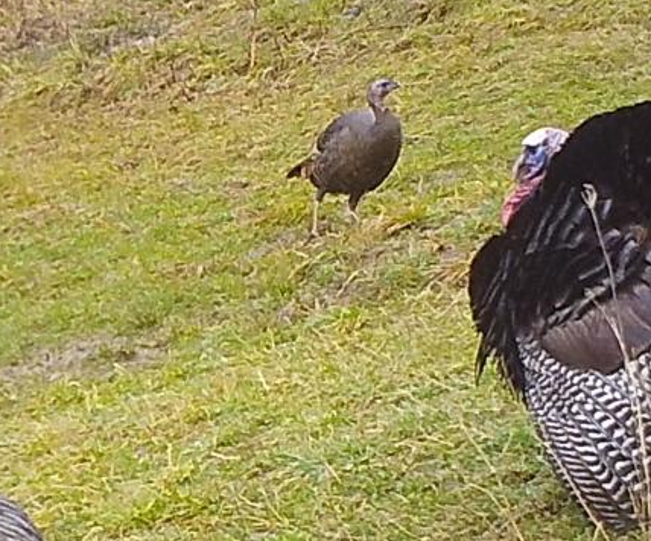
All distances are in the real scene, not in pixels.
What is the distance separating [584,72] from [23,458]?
5798mm

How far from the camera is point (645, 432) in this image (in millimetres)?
4678

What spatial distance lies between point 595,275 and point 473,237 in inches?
163

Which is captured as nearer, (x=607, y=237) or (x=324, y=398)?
(x=607, y=237)

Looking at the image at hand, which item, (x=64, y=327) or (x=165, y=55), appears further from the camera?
(x=165, y=55)

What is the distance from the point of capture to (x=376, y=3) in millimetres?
14119

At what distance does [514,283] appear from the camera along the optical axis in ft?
16.6

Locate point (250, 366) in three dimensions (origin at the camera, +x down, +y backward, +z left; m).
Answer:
(0.42, -7.79, 0.32)

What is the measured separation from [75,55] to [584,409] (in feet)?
33.3

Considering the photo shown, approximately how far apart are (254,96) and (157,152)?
1.13 m

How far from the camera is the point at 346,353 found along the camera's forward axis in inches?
298

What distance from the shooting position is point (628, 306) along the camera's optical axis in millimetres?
4829

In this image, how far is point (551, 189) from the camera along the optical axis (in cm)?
495

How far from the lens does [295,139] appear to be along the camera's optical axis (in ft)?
38.8

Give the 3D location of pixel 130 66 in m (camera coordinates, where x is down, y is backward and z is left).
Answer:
(-1.55, -13.84, 1.49)

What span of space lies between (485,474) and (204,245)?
4.77 m

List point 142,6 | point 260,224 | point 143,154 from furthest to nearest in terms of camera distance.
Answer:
point 142,6, point 143,154, point 260,224

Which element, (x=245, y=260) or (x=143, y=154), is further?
(x=143, y=154)

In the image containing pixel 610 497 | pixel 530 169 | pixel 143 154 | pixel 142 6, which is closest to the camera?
pixel 610 497

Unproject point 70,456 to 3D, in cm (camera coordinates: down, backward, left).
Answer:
(72, -695, 99)

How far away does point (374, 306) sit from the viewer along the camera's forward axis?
8558 mm

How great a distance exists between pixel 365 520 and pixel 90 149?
24.9 feet

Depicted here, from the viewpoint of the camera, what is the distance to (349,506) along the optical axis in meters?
5.51
